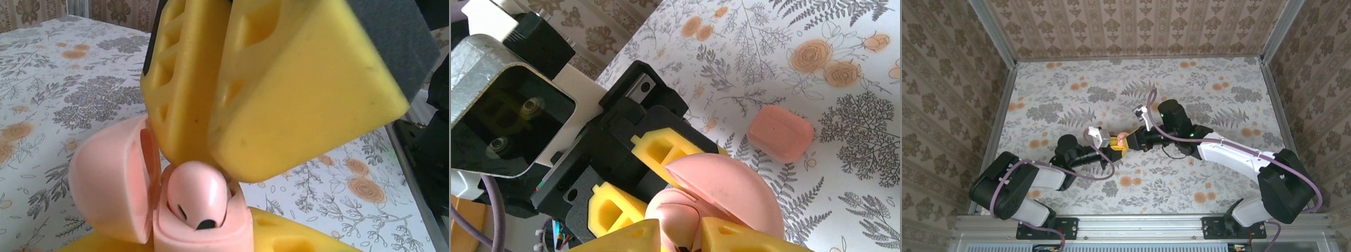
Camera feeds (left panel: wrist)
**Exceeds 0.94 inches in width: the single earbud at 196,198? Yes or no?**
No.

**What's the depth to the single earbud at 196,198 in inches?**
Approximately 2 inches.

